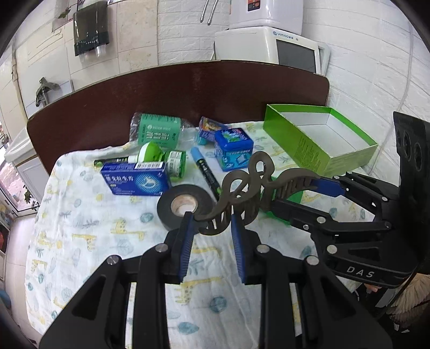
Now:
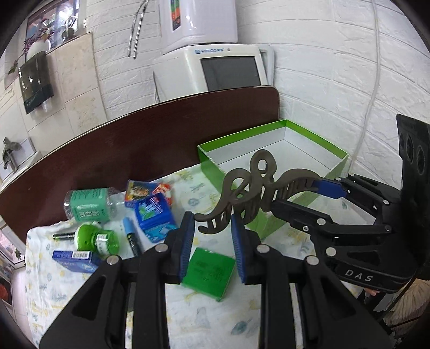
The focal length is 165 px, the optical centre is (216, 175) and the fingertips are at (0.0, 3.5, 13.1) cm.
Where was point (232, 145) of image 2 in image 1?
[289, 114]
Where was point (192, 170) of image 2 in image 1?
[256, 124]
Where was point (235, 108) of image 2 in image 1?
[297, 84]
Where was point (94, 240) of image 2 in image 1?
[164, 157]
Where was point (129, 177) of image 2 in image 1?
[201, 115]
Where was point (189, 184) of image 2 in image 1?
[252, 134]
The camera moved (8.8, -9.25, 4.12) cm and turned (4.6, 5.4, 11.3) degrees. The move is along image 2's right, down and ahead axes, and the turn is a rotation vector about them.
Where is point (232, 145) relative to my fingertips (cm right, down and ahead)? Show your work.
In image 1: (289, 114)
Lens distortion: too large to triangulate
Depth ≈ 36.6 cm
Right of the camera ≈ 3.6 cm
Down from the camera ≈ -6.8 cm
From the fingertips = (right, down, depth) - fingertips = (3.6, -6.8, 36.6) - (0.0, 3.5, 13.1) = (3.6, -10.3, 23.5) cm
Would closing now pinch that exact spot? no
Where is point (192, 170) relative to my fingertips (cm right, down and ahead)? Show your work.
In image 1: (256, 124)
Lens distortion: too large to triangulate
Depth ≈ 34.9 cm
Right of the camera ≈ -5.2 cm
Down from the camera ≈ -1.2 cm
From the fingertips = (right, down, depth) - fingertips = (-5.2, -1.2, 34.9) - (0.0, 3.5, 13.1) = (-5.2, -4.7, 21.8) cm
Would closing now pinch that exact spot? no
